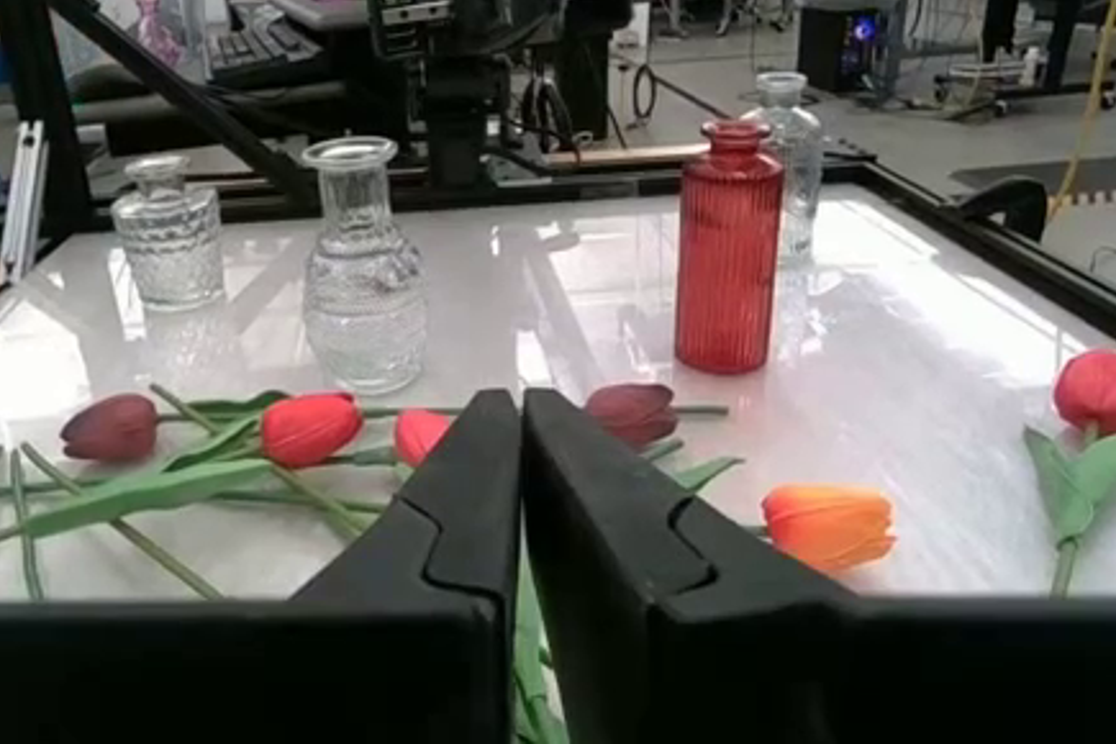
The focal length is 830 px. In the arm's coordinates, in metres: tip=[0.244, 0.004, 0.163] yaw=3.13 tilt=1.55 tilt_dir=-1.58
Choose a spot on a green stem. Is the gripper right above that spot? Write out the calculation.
Green stem: pixel (134, 537)
Where the gripper would land: below the picture
Gap right in the picture ≈ -0.147 m
Gap up in the picture ≈ 0.180 m
Picture right, in the arm's axes = (cos(yaw), sin(yaw)) = (cos(3.13), sin(3.13)) = (-1.000, 0.012)
Picture up, in the arm's axes = (-sin(yaw), cos(yaw)) = (-0.012, -1.000)
Move = gap right · picture right + gap up · picture up = -0.147 · (-1.000, 0.012) + 0.180 · (-0.012, -1.000) = (0.145, -0.182) m
Target = tip + move = (0.244, 0.004) + (0.145, -0.182) = (0.389, -0.178) m
Length of the move = √(0.145² + (-0.182)²) = 0.233 m
Lined up (within 0.02 m)? 0.233 ≥ 0.02, so no
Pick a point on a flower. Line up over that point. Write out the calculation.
Flower: pixel (824, 516)
Where the gripper would land: below the picture
Gap right in the picture ≈ 0.122 m
Gap up in the picture ≈ 0.159 m
Picture right, in the arm's axes = (cos(yaw), sin(yaw)) = (cos(3.13), sin(3.13)) = (-1.000, 0.012)
Picture up, in the arm's axes = (-sin(yaw), cos(yaw)) = (-0.012, -1.000)
Move = gap right · picture right + gap up · picture up = 0.122 · (-1.000, 0.012) + 0.159 · (-0.012, -1.000) = (-0.124, -0.158) m
Target = tip + move = (0.244, 0.004) + (-0.124, -0.158) = (0.120, -0.154) m
Length of the move = √((-0.124)² + (-0.158)²) = 0.201 m
Already lined up (within 0.02 m)? 0.201 ≥ 0.02, so no
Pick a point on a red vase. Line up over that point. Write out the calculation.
Red vase: pixel (732, 178)
Where the gripper would land: below the picture
Gap right in the picture ≈ 0.131 m
Gap up in the picture ≈ 0.316 m
Picture right, in the arm's axes = (cos(yaw), sin(yaw)) = (cos(3.13), sin(3.13)) = (-1.000, 0.012)
Picture up, in the arm's axes = (-sin(yaw), cos(yaw)) = (-0.012, -1.000)
Move = gap right · picture right + gap up · picture up = 0.131 · (-1.000, 0.012) + 0.316 · (-0.012, -1.000) = (-0.135, -0.314) m
Target = tip + move = (0.244, 0.004) + (-0.135, -0.314) = (0.109, -0.310) m
Length of the move = √((-0.135)² + (-0.314)²) = 0.342 m
Already lined up (within 0.02 m)? 0.342 ≥ 0.02, so no
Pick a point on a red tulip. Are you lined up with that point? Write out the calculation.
Red tulip: pixel (311, 424)
Where the gripper would land: below the picture
Gap right in the picture ≈ -0.081 m
Gap up in the picture ≈ 0.236 m
Picture right, in the arm's axes = (cos(yaw), sin(yaw)) = (cos(3.13), sin(3.13)) = (-1.000, 0.012)
Picture up, in the arm's axes = (-sin(yaw), cos(yaw)) = (-0.012, -1.000)
Move = gap right · picture right + gap up · picture up = -0.081 · (-1.000, 0.012) + 0.236 · (-0.012, -1.000) = (0.078, -0.237) m
Target = tip + move = (0.244, 0.004) + (0.078, -0.237) = (0.322, -0.233) m
Length of the move = √(0.078² + (-0.237)²) = 0.250 m
Lined up (within 0.02 m)? 0.250 ≥ 0.02, so no
